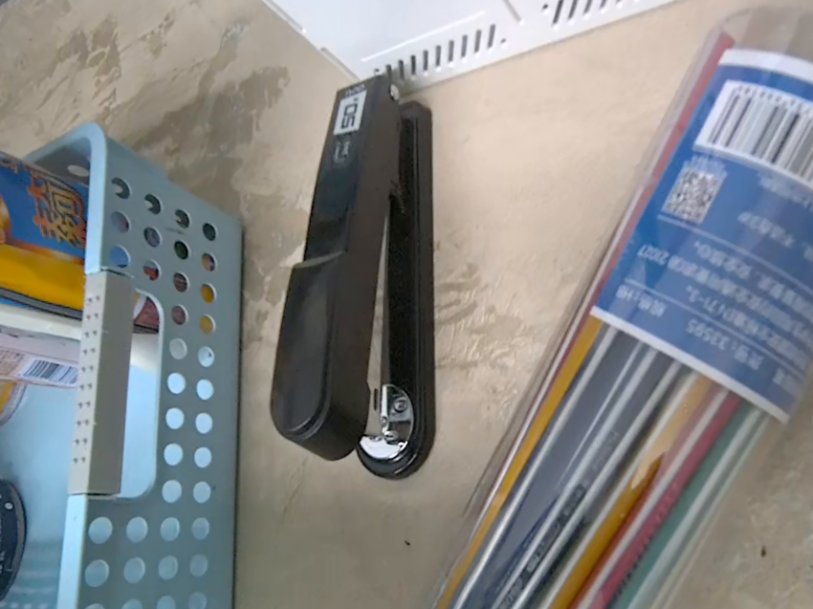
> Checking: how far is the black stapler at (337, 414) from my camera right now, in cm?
22.0cm
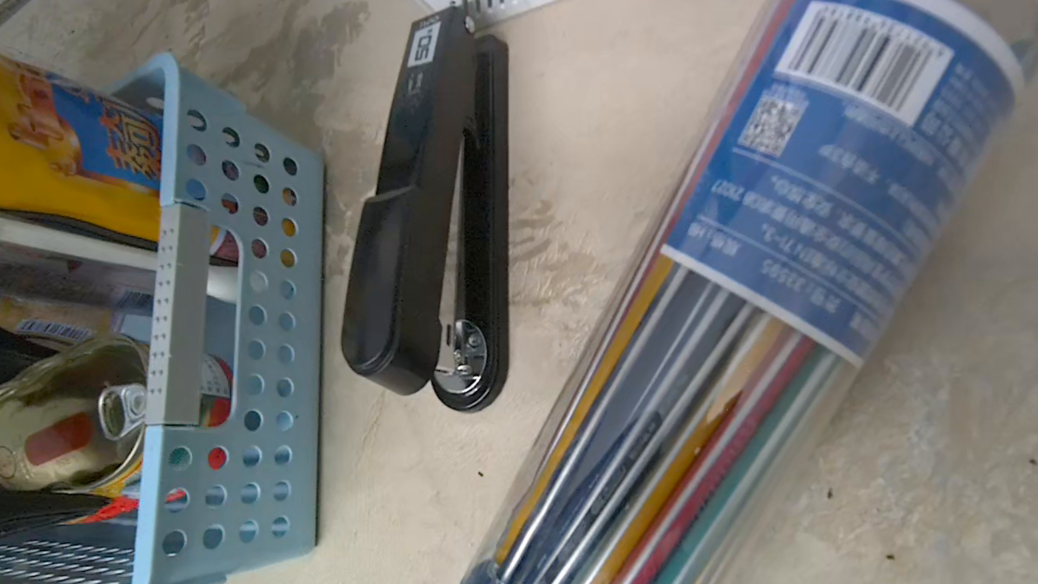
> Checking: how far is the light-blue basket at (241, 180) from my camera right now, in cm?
26.6cm
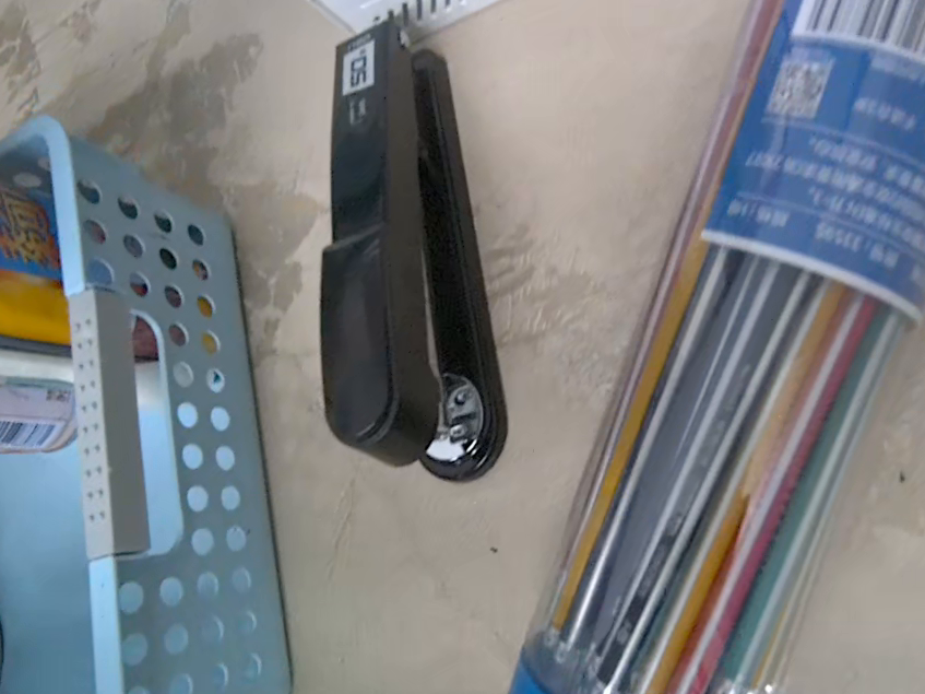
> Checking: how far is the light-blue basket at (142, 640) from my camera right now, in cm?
22.5cm
